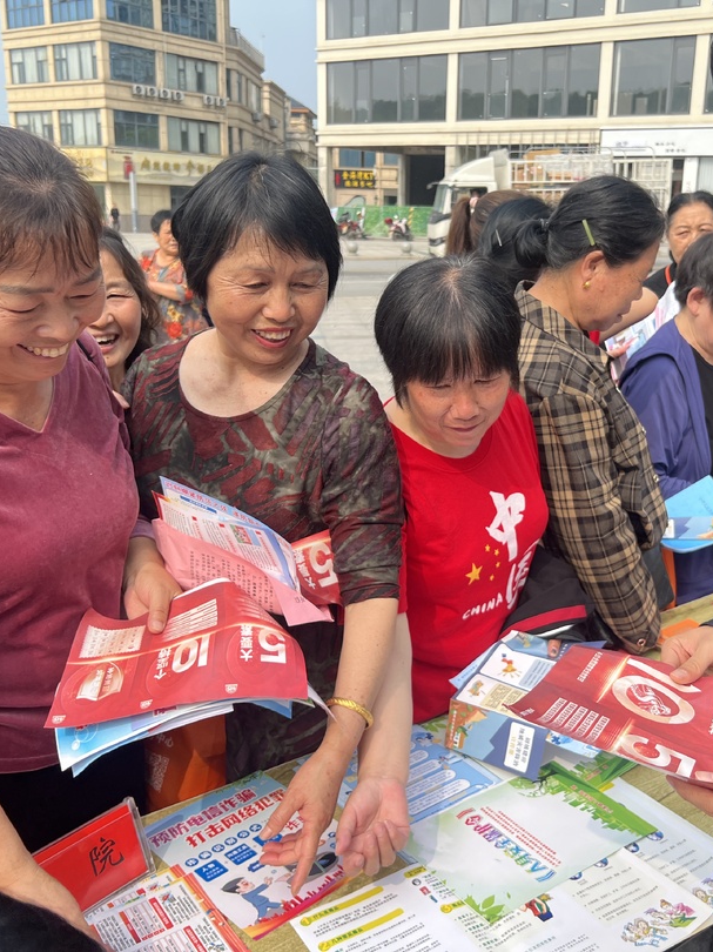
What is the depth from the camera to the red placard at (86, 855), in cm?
121.4
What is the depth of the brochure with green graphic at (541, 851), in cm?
132.7
